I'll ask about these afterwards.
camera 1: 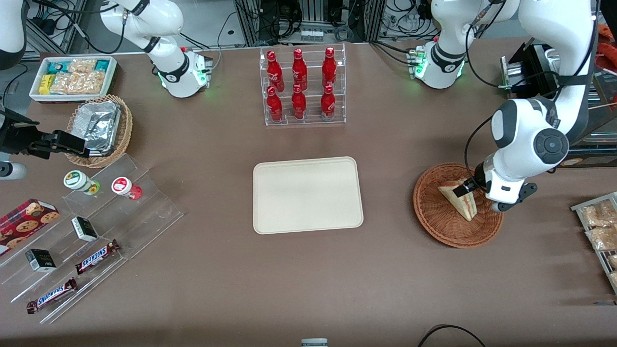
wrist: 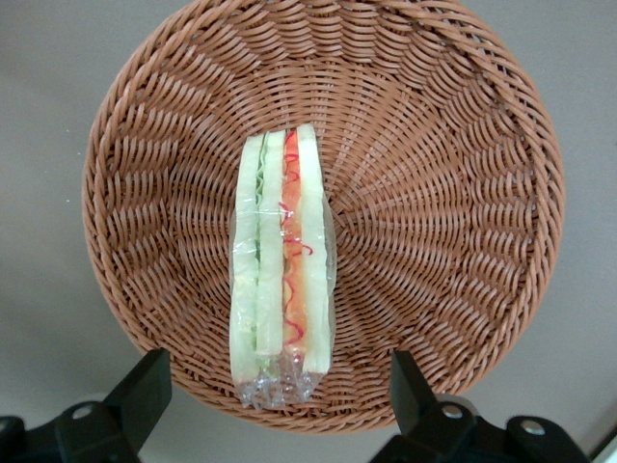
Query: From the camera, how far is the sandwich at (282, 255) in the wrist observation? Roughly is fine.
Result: The distance from the camera to the sandwich at (282, 255) in the wrist observation is 19 cm.
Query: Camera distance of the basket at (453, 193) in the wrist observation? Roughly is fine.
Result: The basket at (453, 193) in the wrist observation is at a depth of 26 cm.
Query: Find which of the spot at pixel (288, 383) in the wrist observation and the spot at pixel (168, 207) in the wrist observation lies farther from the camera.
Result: Comparing the spot at pixel (168, 207) in the wrist observation and the spot at pixel (288, 383) in the wrist observation, the more distant object is the spot at pixel (168, 207) in the wrist observation.
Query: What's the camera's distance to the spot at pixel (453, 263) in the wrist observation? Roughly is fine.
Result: Looking through the camera, the spot at pixel (453, 263) in the wrist observation is about 27 cm away.
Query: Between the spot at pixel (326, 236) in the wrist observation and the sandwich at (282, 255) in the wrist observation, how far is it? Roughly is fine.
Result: The real-world distance between the sandwich at (282, 255) in the wrist observation and the spot at pixel (326, 236) in the wrist observation is approximately 3 cm.
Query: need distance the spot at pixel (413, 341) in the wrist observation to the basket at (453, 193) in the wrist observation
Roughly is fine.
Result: distance from the spot at pixel (413, 341) in the wrist observation to the basket at (453, 193) in the wrist observation is roughly 11 cm
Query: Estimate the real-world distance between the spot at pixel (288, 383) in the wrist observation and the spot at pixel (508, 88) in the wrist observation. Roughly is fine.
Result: The actual distance between the spot at pixel (288, 383) in the wrist observation and the spot at pixel (508, 88) in the wrist observation is close to 19 cm.
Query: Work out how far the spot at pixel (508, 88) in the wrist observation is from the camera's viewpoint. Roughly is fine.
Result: The distance from the camera to the spot at pixel (508, 88) in the wrist observation is 20 cm.
